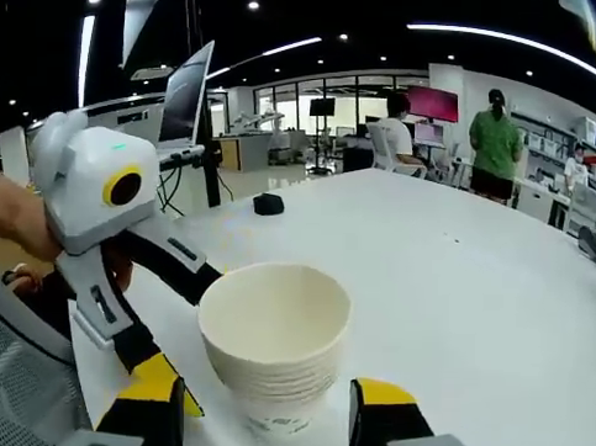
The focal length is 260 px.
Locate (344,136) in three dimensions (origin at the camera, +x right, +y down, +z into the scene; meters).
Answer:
(0.928, -1.686, 4.798)

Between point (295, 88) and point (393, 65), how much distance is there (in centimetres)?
224.9

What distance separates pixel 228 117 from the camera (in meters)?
5.516

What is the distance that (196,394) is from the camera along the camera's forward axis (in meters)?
0.168

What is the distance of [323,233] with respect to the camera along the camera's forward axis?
0.475 metres

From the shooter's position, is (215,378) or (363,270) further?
(363,270)

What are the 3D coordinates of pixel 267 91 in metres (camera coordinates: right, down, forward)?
(-0.634, -3.141, 5.600)

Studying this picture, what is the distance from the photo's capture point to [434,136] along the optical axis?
101.78 inches

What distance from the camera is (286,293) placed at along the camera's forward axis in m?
0.134

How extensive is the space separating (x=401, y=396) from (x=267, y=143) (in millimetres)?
5392

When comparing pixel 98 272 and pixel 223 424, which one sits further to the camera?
pixel 223 424

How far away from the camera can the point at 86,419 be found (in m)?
0.121

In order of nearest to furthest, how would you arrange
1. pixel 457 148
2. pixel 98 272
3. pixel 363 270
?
pixel 98 272, pixel 363 270, pixel 457 148

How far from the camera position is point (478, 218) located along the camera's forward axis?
61.7 cm

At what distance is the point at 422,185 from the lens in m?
0.929

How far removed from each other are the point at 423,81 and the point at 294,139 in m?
3.093

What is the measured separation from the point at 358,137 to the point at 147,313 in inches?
185.19

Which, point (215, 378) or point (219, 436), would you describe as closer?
point (219, 436)

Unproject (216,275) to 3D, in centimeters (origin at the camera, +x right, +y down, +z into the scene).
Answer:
(-6.2, 4.0, 19.1)

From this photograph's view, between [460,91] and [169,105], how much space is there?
4.894 meters

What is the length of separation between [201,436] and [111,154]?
0.654 ft

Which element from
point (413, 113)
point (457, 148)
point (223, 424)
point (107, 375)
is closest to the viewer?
point (223, 424)

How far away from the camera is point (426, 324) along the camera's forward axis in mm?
253
